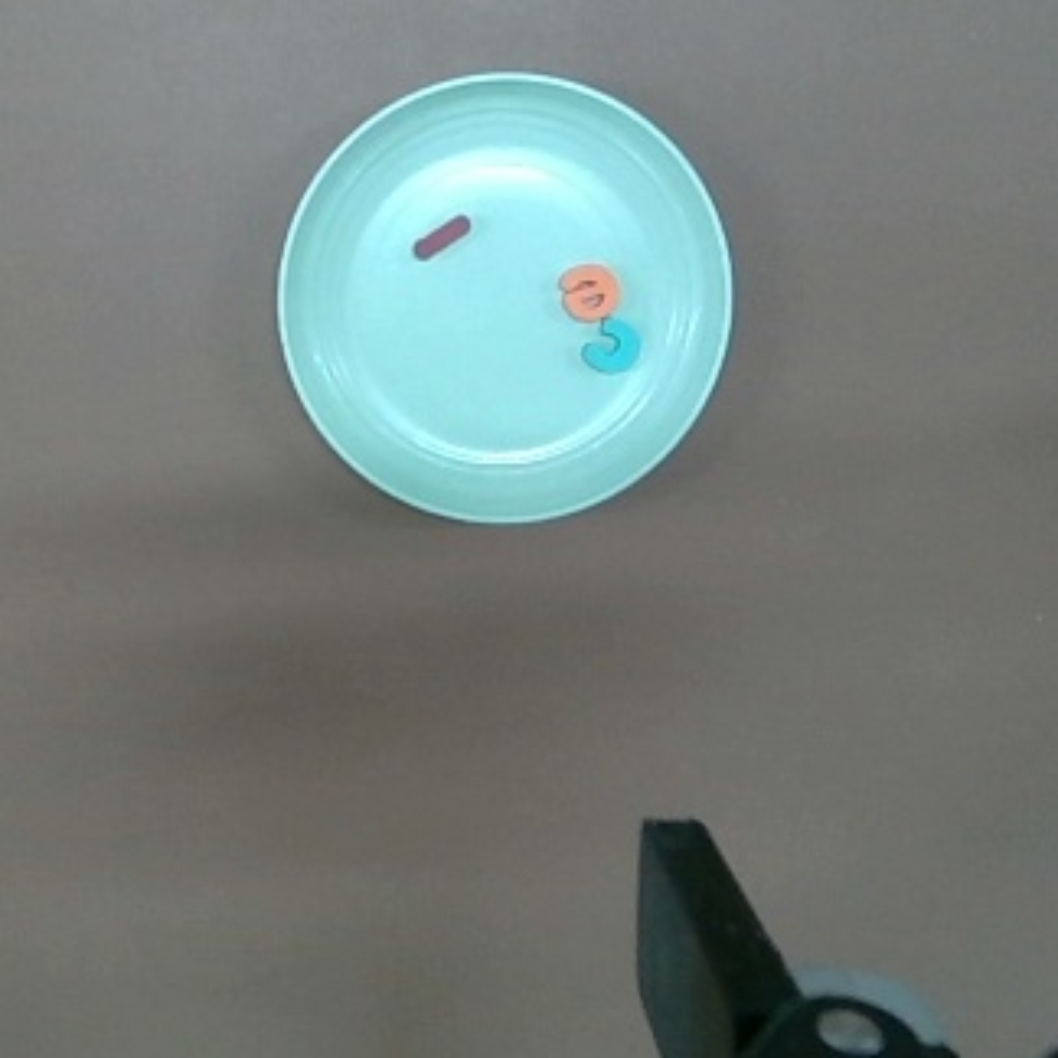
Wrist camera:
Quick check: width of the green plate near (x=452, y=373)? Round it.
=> 20 cm
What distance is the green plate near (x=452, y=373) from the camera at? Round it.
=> 58 cm
